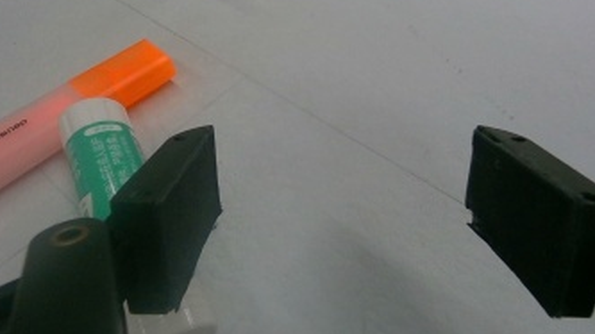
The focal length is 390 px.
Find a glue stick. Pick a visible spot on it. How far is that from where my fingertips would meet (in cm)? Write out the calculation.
Where the fingertips would meet: pixel (339, 152), depth ≈ 11.2 cm
Glue stick: pixel (99, 156), depth ≈ 13.1 cm
Forward = object depth − fingertip depth = 13.1 − 11.2 = 1.9 cm
Right of the fingertips ≈ -7.9 cm
Down from the fingertips ≈ 0.2 cm
Straight-line distance = √(forward² + right² + down²) = √(1.9² + (-7.9)² + 0.2²) = 8.1 cm
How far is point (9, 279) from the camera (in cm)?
12.8
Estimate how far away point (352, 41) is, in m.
0.210
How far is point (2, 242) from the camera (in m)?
0.138
